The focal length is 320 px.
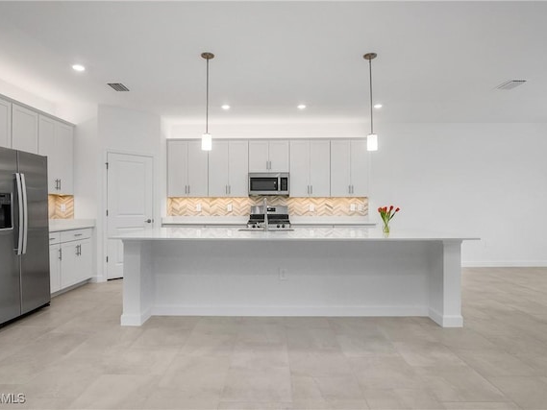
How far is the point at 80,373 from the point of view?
2.22 m

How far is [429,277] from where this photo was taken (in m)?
3.45

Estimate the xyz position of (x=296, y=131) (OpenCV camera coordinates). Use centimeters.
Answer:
(45, -145, 625)

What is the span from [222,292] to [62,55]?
9.94ft

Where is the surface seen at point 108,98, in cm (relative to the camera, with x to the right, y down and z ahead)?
(-245, -158, 467)

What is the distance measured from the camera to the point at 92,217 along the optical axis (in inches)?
193

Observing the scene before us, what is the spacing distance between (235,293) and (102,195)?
295 cm

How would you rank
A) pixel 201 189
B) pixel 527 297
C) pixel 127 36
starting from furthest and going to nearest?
pixel 201 189 > pixel 527 297 > pixel 127 36

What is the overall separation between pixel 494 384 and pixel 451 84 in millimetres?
3536

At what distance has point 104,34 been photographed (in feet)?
9.47

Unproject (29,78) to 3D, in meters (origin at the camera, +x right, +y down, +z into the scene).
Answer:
(-3.06, -1.59, 3.93)

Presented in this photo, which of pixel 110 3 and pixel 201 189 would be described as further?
pixel 201 189

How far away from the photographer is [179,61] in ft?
11.4

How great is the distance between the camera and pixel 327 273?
344 centimetres

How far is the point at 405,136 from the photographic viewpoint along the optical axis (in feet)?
20.5

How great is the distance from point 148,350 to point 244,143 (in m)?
4.17

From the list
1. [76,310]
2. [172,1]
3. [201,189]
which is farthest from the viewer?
[201,189]

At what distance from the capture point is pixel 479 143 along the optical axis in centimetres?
626

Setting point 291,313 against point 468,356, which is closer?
point 468,356

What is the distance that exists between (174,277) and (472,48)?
12.7 ft

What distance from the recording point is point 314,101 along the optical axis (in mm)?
4852

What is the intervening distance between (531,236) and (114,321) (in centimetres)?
731

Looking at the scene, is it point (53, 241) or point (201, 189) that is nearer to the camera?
point (53, 241)
